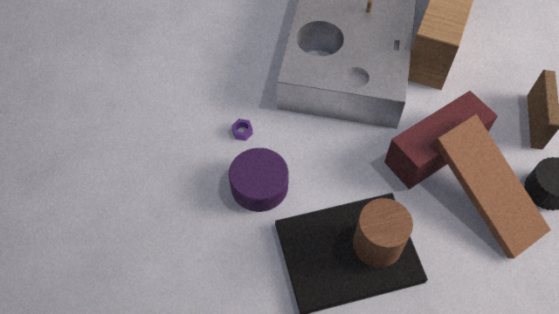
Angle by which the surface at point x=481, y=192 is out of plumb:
67 deg
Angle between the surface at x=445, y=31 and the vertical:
90 deg
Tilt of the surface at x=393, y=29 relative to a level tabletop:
0 deg
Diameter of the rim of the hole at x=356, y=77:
2.1 cm
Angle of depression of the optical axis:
59 deg
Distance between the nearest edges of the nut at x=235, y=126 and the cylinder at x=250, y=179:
2.2 cm
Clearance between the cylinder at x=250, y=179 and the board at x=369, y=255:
1.3 cm
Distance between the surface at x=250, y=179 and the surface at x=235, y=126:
6.2 cm
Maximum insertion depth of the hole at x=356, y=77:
0.5 cm
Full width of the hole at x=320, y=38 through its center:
4.1 cm
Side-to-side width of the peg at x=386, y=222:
3.6 cm
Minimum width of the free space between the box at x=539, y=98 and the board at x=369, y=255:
13.1 cm
